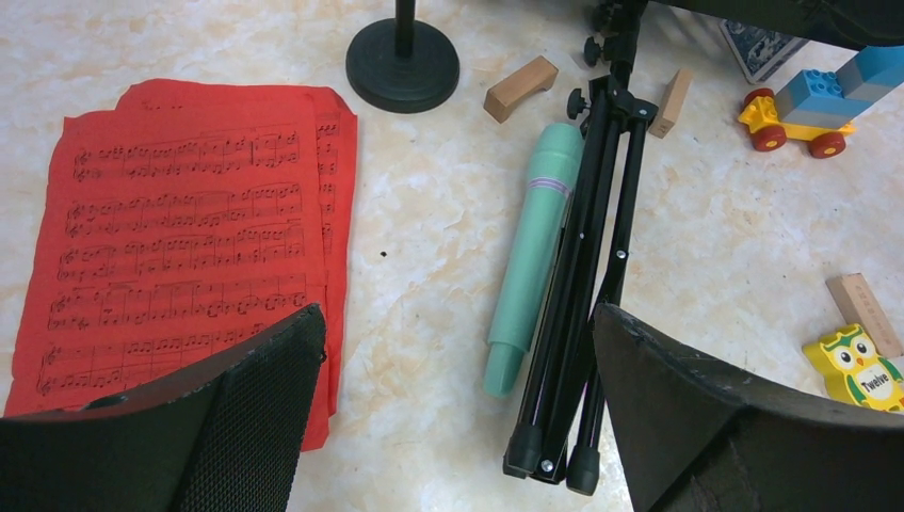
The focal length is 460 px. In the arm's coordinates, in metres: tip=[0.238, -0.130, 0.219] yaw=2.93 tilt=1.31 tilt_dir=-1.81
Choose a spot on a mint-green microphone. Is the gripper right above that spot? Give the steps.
Mint-green microphone: at (557, 149)
Going straight down, the gripper lands at: (428, 403)
Gap right in the picture ≈ 0.099 m
Gap up in the picture ≈ 0.198 m
Picture right, in the arm's axes = (cos(yaw), sin(yaw)) = (cos(2.93), sin(2.93)) = (-0.978, 0.210)
Picture up, in the arm's axes = (-sin(yaw), cos(yaw)) = (-0.210, -0.978)
Move = gap right × picture right + gap up × picture up = 0.099 × (-0.978, 0.210) + 0.198 × (-0.210, -0.978) = (-0.138, -0.173) m
New position = tip + move = (0.238, -0.130) + (-0.138, -0.173) = (0.100, -0.303) m
Length of the move = √((-0.138)² + (-0.173)²) = 0.221 m
Lined up (within 0.02 m)? 0.221 ≥ 0.02, so no
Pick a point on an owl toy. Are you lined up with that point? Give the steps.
Owl toy: at (861, 376)
Going straight down, the gripper lands at: (428, 403)
Gap right in the picture ≈ 0.344 m
Gap up in the picture ≈ 0.023 m
Picture right, in the arm's axes = (cos(yaw), sin(yaw)) = (cos(2.93), sin(2.93)) = (-0.978, 0.210)
Picture up, in the arm's axes = (-sin(yaw), cos(yaw)) = (-0.210, -0.978)
Move = gap right × picture right + gap up × picture up = 0.344 × (-0.978, 0.210) + 0.023 × (-0.210, -0.978) = (-0.341, 0.050) m
New position = tip + move = (0.238, -0.130) + (-0.341, 0.050) = (-0.103, -0.080) m
Length of the move = √((-0.341)² + 0.050²) = 0.345 m
Lined up (within 0.02 m)? 0.345 ≥ 0.02, so no
